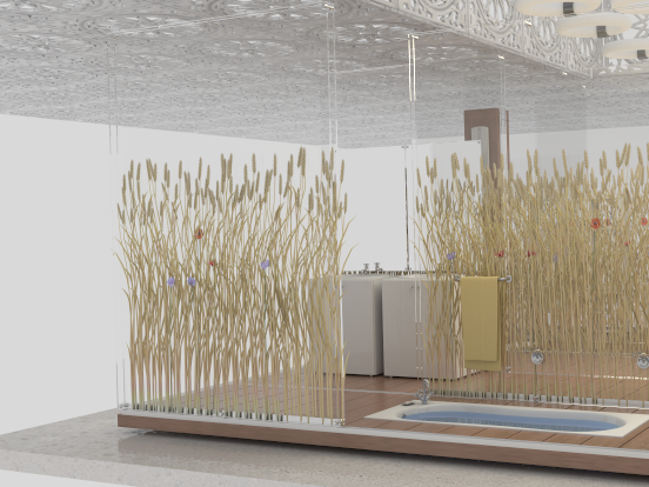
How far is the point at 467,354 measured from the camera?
23.6ft

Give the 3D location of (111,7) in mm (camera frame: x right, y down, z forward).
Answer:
(-1475, -1637, 7377)

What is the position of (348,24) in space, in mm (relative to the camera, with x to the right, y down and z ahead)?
(187, -1692, 8049)

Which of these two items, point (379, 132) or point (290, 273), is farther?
point (379, 132)

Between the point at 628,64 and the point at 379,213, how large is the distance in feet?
9.88

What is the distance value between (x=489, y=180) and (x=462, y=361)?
4.23 feet

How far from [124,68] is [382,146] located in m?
2.59

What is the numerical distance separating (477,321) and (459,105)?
4.99 ft

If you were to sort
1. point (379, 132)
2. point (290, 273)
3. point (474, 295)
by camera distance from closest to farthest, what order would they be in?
point (290, 273)
point (474, 295)
point (379, 132)

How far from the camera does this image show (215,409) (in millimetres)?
6914

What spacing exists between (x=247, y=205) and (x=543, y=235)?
199 cm

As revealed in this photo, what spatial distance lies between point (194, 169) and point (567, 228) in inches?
98.5

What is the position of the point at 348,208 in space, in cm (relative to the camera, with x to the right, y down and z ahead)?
(22, -31, 923)

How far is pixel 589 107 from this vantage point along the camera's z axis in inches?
266

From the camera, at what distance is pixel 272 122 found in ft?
21.7

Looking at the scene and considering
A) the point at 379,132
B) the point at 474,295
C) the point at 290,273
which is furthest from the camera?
the point at 379,132

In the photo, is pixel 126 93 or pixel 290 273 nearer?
pixel 290 273

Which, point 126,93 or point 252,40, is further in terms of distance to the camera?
point 126,93

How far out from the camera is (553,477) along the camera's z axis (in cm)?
563

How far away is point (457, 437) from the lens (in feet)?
19.6

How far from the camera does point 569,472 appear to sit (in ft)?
18.7

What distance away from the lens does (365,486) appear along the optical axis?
5612mm

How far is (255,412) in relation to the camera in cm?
674
